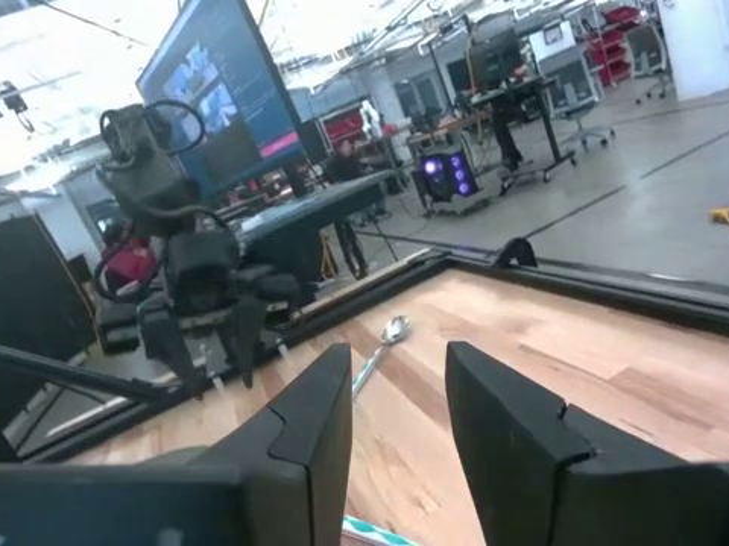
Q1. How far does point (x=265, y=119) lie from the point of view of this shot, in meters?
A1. 1.10 m

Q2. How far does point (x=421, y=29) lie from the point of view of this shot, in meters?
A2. 5.21 m

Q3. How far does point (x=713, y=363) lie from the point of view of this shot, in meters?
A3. 0.38 m

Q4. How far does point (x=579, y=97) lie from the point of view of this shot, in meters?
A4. 5.27 m

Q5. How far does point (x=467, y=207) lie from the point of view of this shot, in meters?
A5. 4.89 m

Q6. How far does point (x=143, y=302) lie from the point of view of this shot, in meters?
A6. 0.43 m

